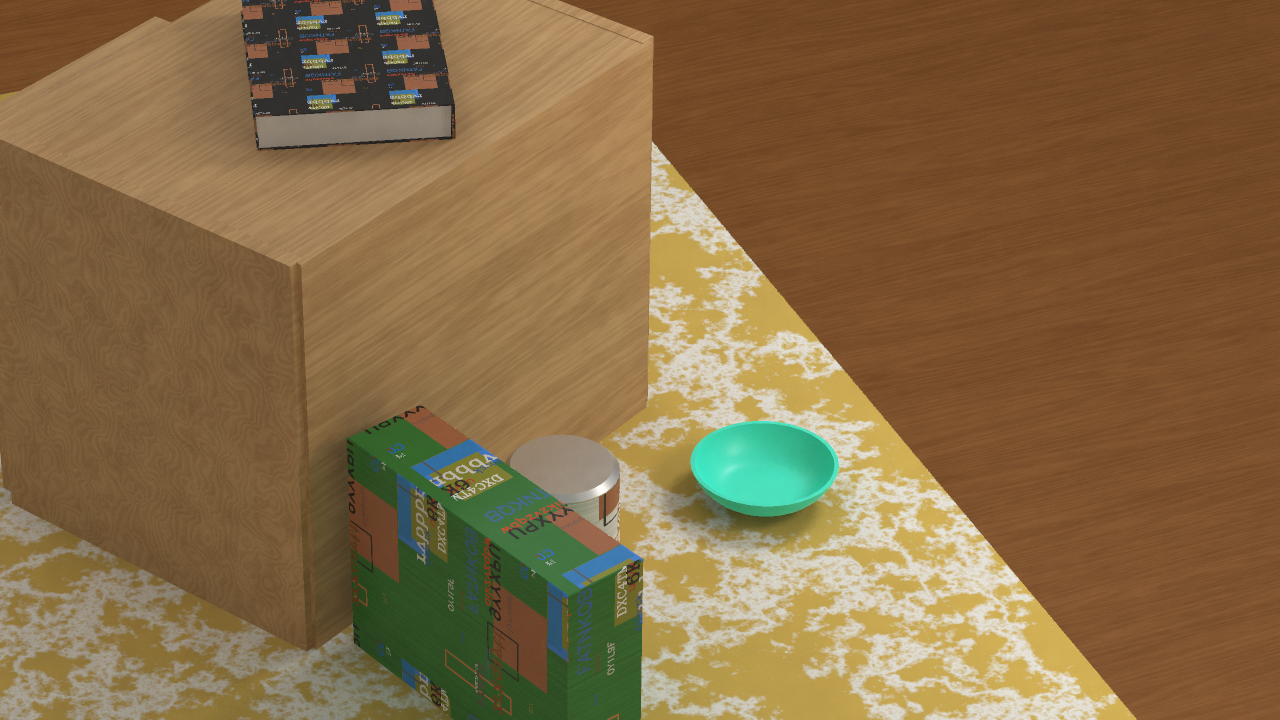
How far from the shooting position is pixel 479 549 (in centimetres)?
236.9

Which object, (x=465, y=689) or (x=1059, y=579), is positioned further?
(x=1059, y=579)

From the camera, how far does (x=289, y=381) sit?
2413 millimetres

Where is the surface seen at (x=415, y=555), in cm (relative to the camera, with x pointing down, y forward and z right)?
(12.0, 243.1, -13.8)

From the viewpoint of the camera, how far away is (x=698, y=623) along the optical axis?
2.56 m

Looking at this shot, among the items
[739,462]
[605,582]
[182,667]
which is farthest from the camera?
[739,462]

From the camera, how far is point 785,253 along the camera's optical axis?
440.8 cm

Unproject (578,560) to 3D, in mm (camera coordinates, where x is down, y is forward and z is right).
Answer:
(119, 2341, -36)

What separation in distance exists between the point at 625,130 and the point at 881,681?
1.325 ft

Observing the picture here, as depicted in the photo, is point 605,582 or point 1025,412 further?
point 1025,412

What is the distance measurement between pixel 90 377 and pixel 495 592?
0.34m

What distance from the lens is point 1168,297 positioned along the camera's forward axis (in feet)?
14.24

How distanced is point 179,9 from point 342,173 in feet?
8.05

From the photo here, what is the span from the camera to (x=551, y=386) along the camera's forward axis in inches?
104.25

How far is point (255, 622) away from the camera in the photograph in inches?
100.21

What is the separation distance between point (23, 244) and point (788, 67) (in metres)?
2.33

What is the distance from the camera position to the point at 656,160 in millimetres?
3040
